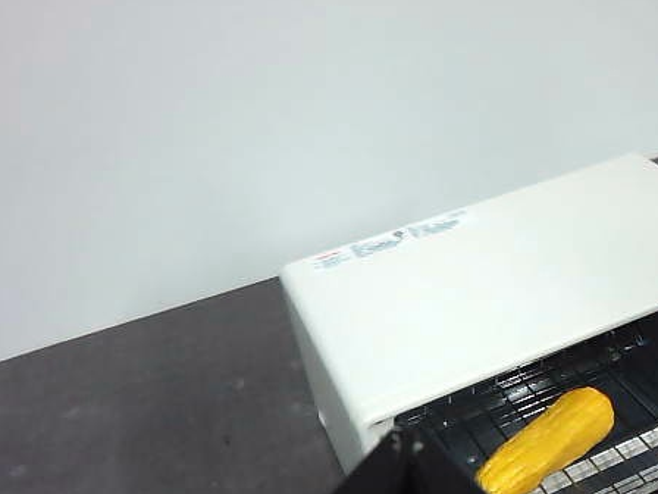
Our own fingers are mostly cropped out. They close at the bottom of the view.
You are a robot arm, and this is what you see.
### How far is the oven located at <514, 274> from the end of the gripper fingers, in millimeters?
Approx. 391 mm.

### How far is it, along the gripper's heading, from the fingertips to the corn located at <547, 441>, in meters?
Approx. 0.315 m.

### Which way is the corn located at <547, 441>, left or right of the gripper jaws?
Right.

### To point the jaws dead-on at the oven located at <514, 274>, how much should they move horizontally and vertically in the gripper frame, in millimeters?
Right by 79 mm, down by 77 mm.

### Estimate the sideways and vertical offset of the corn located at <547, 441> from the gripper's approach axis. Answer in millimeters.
Right by 100 mm, down by 186 mm.

